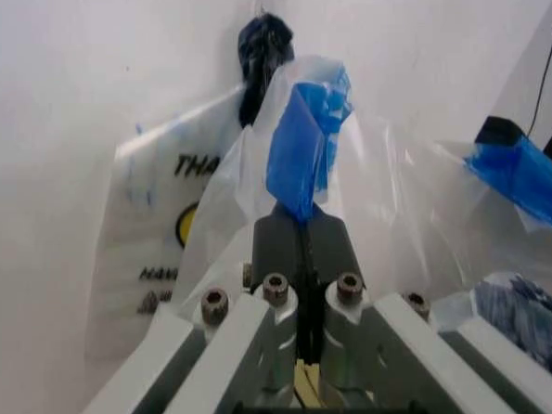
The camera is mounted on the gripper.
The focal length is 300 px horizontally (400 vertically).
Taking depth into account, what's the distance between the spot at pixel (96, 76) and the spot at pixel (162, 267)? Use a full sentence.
The distance of the spot at pixel (96, 76) from the spot at pixel (162, 267) is about 205 mm.
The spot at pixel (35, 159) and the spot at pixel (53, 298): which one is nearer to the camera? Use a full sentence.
Of the spot at pixel (35, 159) and the spot at pixel (53, 298), the shallower in depth is the spot at pixel (35, 159).
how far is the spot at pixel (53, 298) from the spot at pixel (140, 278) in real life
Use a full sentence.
The 3D distance between the spot at pixel (140, 278) and the spot at pixel (53, 298) comes to 109 mm.
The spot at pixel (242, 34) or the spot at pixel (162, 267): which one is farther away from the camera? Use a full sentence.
Between the spot at pixel (162, 267) and the spot at pixel (242, 34), the one that lies farther from the camera is the spot at pixel (162, 267).
